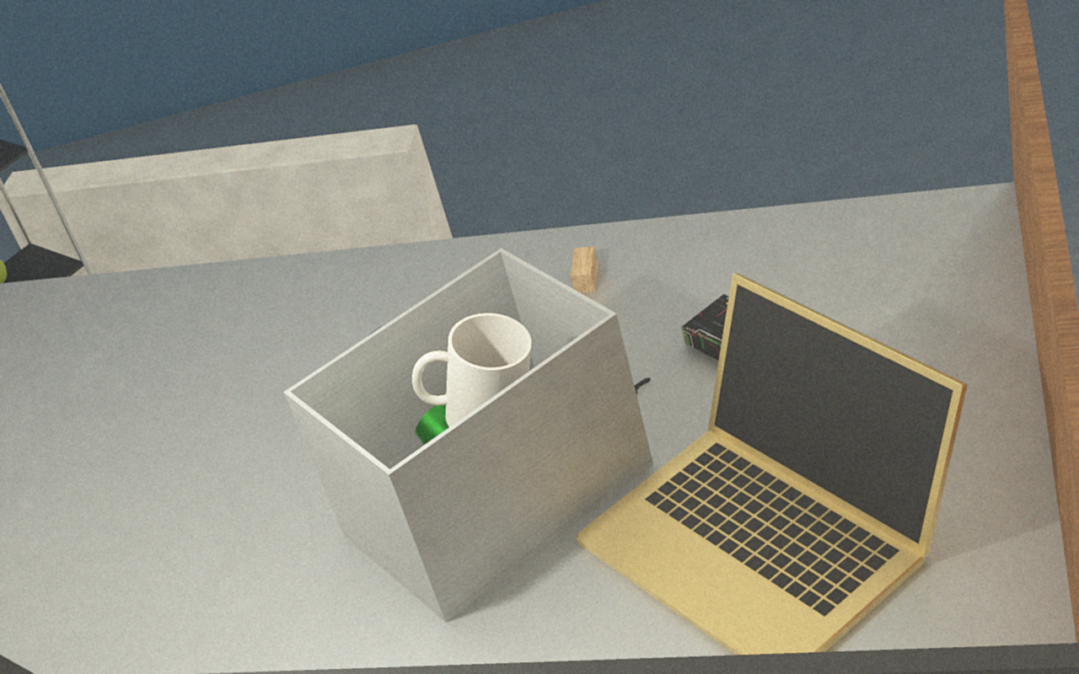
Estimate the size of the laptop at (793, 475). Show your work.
True size: about 33.9 cm
Endpoints: (701, 630), (875, 339)
Apparent size = sqrt((875 - 701)^2 + (630 - 339)^2) = 339 px
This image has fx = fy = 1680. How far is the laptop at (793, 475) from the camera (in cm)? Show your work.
Distance = focal length * true size / apparent size = 1680 * 33.9 / 339 = 168.0 cm
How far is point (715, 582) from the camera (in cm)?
170.9
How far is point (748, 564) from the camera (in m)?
1.716
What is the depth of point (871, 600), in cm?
164.7
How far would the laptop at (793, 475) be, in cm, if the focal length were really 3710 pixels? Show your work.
Distance = focal length * true size / apparent size = 3710 * 33.9 / 339 = 371.0 cm
